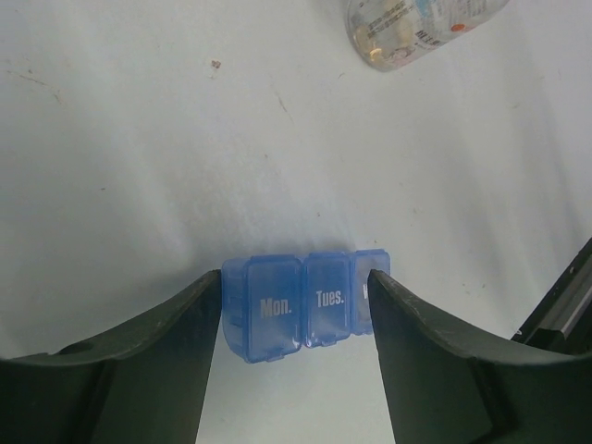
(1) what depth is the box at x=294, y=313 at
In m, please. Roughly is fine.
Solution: Looks like 0.15 m.
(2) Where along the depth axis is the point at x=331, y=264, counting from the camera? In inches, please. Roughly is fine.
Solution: Roughly 6 in.
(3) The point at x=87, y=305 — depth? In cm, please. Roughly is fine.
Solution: Depth: 13 cm.
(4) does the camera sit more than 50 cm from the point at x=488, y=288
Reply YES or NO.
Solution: NO
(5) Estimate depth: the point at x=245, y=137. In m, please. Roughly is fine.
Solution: 0.17 m.
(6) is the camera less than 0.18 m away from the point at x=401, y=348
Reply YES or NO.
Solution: YES
